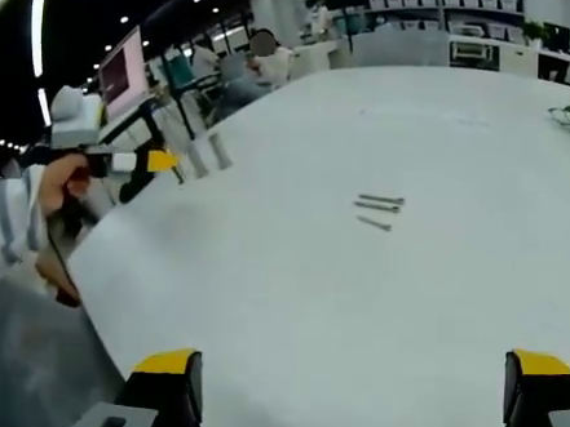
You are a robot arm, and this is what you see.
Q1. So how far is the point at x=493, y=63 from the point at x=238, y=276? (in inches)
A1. My estimate is 168 inches.

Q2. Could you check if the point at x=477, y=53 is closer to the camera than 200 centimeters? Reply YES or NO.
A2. NO

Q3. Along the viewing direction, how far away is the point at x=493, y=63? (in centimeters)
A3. Approximately 258 centimeters.

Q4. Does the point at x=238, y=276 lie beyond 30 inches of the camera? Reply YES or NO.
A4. NO

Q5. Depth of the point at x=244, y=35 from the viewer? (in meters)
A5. 4.90 meters.

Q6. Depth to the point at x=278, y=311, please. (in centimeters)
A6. About 22 centimeters from the camera.

